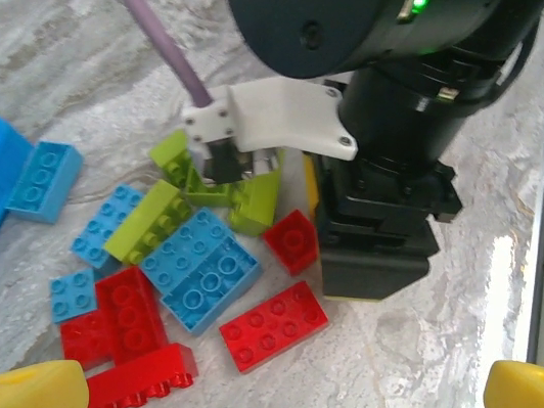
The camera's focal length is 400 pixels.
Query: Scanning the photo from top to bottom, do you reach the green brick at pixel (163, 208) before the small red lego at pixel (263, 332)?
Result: Yes
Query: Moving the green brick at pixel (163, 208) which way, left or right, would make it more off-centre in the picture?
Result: Left
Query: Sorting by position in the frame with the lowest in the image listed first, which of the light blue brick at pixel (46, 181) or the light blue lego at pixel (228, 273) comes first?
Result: The light blue lego
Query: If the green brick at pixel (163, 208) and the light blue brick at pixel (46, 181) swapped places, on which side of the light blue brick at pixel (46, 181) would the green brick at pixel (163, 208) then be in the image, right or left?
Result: Left
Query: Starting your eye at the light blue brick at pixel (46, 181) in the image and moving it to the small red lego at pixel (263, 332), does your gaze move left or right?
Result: Right
